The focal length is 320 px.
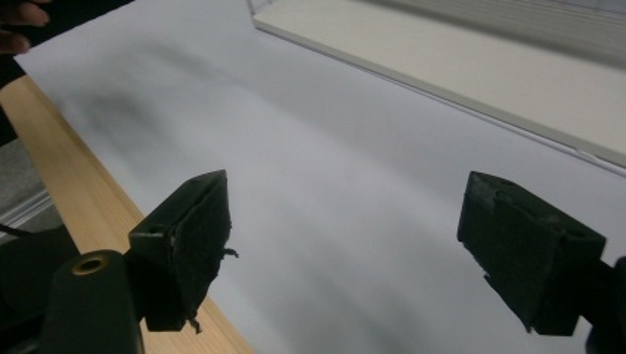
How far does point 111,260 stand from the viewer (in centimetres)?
6.5

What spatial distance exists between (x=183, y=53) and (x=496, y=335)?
0.380 meters

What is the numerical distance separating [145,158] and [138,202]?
46mm

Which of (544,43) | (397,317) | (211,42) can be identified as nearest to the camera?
(397,317)

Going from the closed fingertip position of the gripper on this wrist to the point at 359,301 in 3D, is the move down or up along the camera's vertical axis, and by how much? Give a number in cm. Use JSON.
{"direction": "down", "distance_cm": 6.0}

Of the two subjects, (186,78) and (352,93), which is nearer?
(352,93)

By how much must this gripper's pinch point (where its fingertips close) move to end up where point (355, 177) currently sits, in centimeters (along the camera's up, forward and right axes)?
(0.8, 11.3, 2.1)

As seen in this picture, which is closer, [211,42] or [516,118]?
[516,118]

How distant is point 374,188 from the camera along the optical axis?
0.714 ft

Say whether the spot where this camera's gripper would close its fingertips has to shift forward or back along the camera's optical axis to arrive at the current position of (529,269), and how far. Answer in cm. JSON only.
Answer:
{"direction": "back", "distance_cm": 4.2}

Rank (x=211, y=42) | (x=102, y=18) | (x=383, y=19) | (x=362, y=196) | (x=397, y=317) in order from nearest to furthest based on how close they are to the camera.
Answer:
(x=397, y=317) < (x=362, y=196) < (x=383, y=19) < (x=211, y=42) < (x=102, y=18)

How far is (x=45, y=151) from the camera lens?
312 millimetres

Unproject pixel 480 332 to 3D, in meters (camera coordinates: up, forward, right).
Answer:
(-0.077, 0.158, 0.084)

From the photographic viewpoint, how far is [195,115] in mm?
292

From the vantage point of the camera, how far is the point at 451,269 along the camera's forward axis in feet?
0.586

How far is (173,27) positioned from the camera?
1.323 feet

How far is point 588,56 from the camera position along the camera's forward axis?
24.4 cm

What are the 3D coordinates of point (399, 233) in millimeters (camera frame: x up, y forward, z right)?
(-34, 196, 54)

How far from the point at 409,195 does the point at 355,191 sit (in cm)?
3.6

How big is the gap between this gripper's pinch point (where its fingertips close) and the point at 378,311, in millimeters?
91

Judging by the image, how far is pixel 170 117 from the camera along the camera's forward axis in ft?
0.970

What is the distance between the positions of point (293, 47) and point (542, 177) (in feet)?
0.827

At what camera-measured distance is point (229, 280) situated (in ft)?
0.634

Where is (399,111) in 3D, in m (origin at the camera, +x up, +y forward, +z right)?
(0.054, 0.258, 0.071)

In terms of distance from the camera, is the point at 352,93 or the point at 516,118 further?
the point at 352,93

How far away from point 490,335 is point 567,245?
0.393 feet
